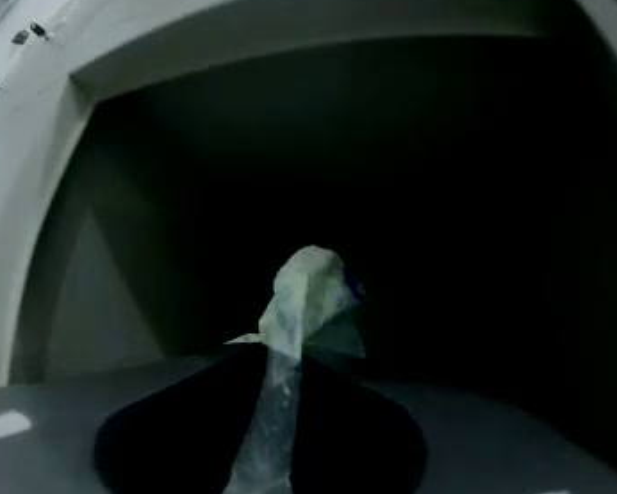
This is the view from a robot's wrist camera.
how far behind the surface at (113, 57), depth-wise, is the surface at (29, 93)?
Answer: Around 4 cm, I think.
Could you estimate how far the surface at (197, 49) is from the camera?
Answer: I'd estimate 9 cm.
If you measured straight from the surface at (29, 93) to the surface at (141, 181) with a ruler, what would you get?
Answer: Roughly 14 cm in a straight line.
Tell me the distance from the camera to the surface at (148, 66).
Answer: About 9 cm.
